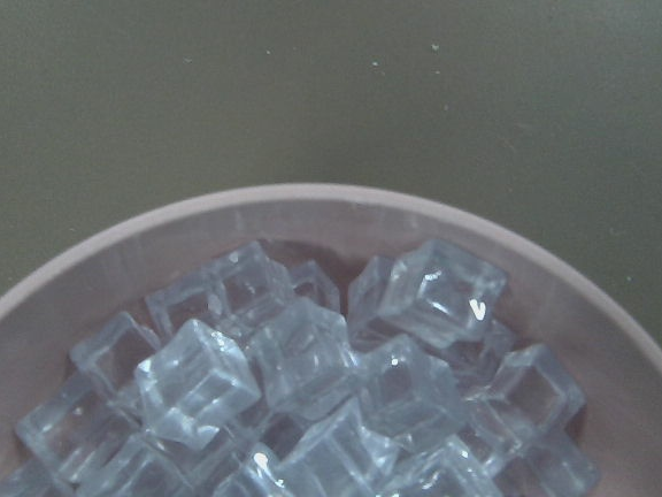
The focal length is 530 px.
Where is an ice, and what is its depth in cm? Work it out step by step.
Pixel: (198, 382)
Opposite edges: (148, 425), (238, 347)
Size in pixels = sqrt((238 - 148)^2 + (425 - 347)^2) = 119 px
Actual size ≈ 3.1 cm
Distance from the camera = focal length * actual size / size in pixels = 530 * 3.1 / 119 = 13.8 cm
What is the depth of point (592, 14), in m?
0.217
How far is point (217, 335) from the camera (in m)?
0.147
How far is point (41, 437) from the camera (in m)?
0.145
